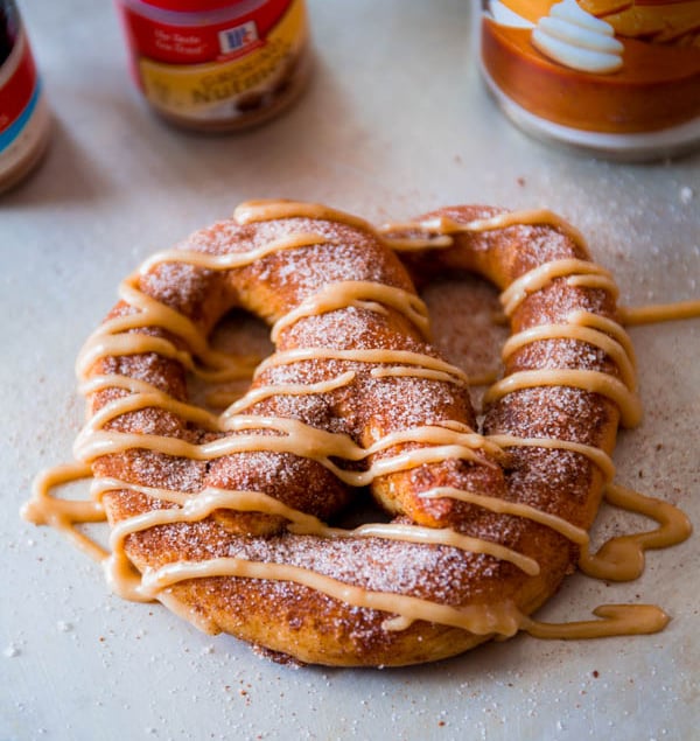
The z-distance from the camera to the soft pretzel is 366 mm.
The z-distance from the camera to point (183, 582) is 356 mm.
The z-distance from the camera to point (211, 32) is 407 mm.
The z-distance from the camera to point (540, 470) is 358 mm.
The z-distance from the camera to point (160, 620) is 371 mm.
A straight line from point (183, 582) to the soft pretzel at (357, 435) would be 51 mm long.
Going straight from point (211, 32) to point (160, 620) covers 147 mm.
